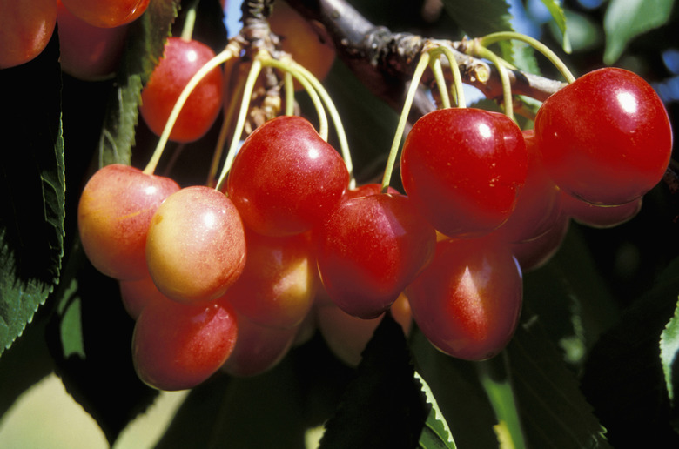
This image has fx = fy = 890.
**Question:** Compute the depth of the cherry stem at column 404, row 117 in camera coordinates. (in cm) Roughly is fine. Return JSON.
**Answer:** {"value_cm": 17}

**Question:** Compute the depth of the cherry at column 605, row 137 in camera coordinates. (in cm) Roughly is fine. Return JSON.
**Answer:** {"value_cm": 15}

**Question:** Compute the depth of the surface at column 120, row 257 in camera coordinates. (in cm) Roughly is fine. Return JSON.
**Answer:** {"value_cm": 17}

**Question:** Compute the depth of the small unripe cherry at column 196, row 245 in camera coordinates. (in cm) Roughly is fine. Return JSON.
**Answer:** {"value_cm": 16}

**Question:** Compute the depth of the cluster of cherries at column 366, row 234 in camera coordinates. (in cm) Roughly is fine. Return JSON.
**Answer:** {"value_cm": 16}

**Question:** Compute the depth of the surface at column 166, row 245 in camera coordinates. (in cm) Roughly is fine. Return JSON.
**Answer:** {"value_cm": 16}

